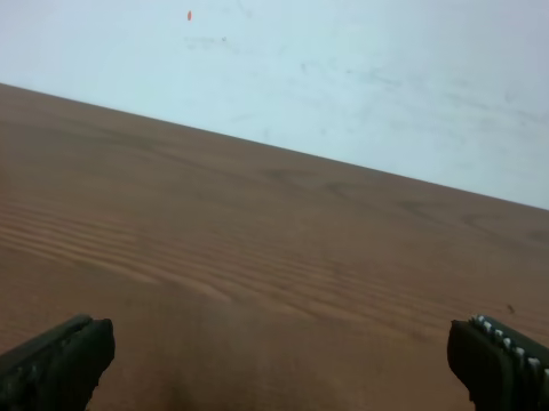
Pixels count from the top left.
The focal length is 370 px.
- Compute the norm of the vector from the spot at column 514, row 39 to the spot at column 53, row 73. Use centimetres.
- My estimate is 67.9 centimetres.
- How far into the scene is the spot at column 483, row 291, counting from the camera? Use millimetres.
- 395 millimetres.
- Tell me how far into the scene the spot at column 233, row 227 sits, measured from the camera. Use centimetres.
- Looks like 40.5 centimetres.
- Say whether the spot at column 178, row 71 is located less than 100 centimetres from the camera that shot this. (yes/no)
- yes
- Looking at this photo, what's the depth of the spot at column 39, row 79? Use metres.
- 0.583 metres.
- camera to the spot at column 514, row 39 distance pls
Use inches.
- 19.8 inches from the camera.
